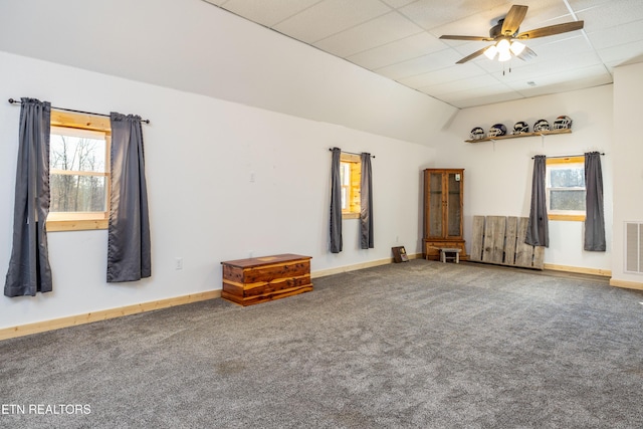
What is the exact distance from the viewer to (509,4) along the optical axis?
3.65 metres

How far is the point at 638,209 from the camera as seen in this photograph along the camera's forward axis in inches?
210

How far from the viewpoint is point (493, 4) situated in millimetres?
3631

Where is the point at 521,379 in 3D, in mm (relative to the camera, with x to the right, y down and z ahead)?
(1418, 1166, 2605)

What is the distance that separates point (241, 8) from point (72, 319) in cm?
355

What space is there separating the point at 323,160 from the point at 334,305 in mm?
2627

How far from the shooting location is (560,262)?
6.75m

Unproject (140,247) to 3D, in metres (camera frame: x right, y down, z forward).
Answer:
(-1.95, 0.36, 3.97)

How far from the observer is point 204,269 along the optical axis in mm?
4668

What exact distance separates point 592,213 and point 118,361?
23.3ft

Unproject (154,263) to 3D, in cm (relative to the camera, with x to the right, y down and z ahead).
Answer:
(-192, 56, 423)

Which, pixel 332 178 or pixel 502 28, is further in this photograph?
pixel 332 178

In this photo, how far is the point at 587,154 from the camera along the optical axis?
248 inches

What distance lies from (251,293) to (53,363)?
204 cm

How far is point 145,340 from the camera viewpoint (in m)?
3.28

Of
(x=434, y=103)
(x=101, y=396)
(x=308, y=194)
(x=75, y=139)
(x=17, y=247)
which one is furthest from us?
(x=434, y=103)

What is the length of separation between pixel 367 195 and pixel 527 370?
4.32 meters

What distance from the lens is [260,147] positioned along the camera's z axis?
17.2 ft

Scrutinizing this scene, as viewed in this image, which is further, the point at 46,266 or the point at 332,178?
the point at 332,178

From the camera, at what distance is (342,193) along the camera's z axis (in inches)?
271

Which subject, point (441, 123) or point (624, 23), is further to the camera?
point (441, 123)

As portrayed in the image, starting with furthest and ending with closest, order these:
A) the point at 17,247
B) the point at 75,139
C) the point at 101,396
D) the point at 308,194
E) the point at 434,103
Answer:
the point at 434,103 > the point at 308,194 > the point at 75,139 > the point at 17,247 > the point at 101,396

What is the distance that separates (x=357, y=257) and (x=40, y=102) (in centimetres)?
502
